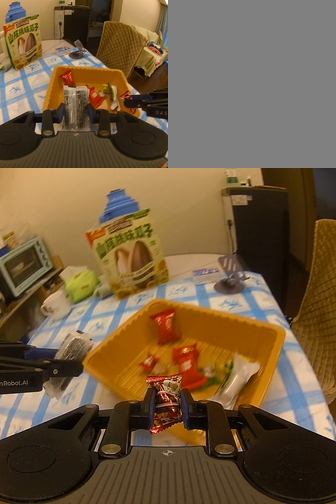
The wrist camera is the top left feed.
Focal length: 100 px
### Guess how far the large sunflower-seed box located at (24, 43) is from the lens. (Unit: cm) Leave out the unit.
36.3

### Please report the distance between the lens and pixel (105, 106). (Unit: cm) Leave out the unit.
33.0

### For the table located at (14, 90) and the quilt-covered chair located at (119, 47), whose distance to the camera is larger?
quilt-covered chair

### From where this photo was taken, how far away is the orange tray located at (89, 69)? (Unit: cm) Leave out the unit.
36.7

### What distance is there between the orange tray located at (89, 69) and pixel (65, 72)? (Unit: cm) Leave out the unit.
9.0

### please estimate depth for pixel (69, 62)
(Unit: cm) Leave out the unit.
50.0

